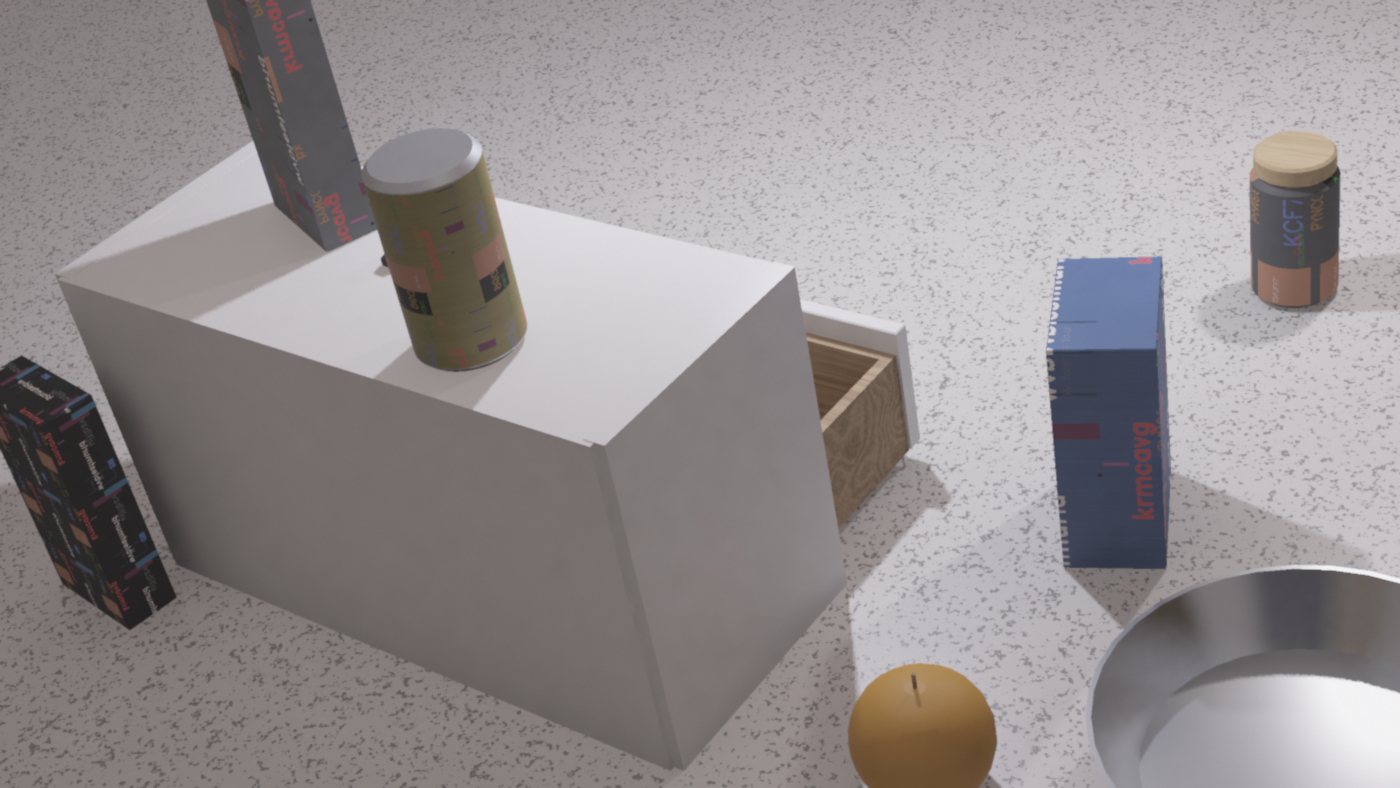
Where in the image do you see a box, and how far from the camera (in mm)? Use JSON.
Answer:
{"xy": [79, 494], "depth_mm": 1311}

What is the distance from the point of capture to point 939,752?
107.9 cm

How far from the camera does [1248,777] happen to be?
1.10 m

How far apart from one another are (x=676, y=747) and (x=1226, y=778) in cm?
31.0

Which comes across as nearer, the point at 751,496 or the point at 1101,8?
the point at 751,496

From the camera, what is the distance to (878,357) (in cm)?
132.5

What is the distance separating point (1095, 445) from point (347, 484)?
0.45 m

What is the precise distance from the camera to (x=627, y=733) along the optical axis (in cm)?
118.8

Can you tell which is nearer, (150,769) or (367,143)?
(150,769)

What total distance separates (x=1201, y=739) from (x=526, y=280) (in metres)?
0.47

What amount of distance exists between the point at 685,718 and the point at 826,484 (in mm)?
173

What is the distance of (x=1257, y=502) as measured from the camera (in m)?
1.29

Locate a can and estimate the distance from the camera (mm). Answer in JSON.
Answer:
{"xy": [445, 248], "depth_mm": 1072}

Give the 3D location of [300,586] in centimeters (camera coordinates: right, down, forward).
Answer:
(-26.4, 12.7, 133.1)

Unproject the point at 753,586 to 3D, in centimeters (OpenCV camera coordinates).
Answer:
(3.2, 11.4, 119.7)

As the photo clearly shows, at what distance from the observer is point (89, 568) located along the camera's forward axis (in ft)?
4.47

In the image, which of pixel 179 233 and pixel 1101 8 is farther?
pixel 1101 8

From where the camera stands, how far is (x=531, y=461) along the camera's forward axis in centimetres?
108.5

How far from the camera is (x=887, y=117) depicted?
178.4 cm
